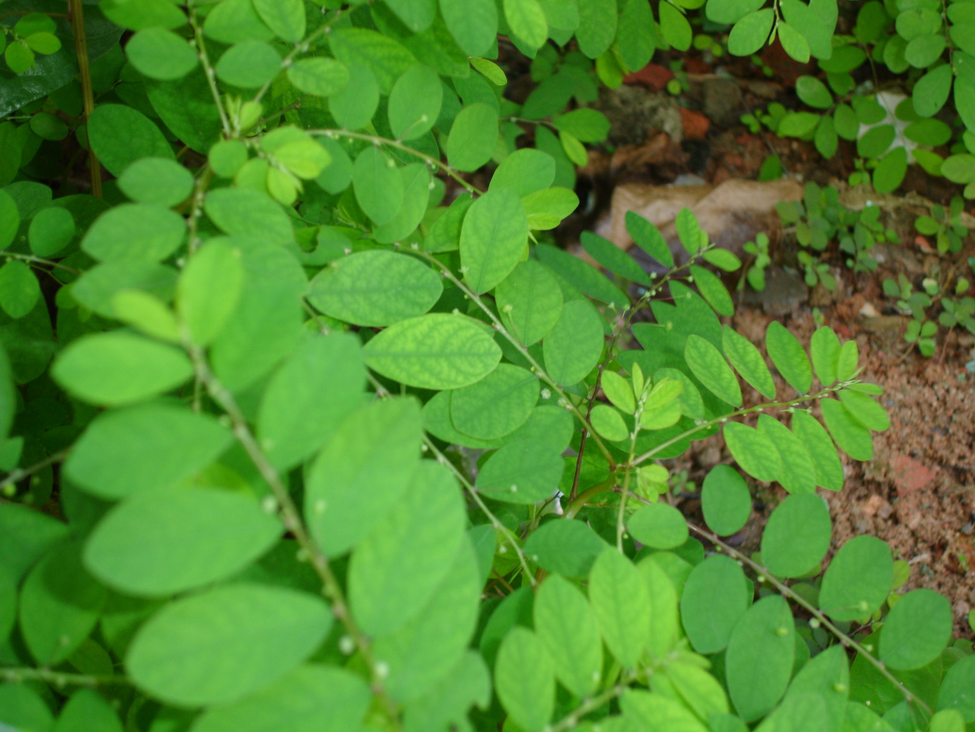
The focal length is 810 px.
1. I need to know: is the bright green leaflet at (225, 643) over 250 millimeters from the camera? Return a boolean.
False
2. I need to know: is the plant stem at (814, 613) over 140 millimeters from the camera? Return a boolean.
True
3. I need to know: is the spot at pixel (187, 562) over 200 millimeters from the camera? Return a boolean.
False
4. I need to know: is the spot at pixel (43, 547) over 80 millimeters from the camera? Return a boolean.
True
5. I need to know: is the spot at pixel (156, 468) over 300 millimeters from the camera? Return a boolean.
False
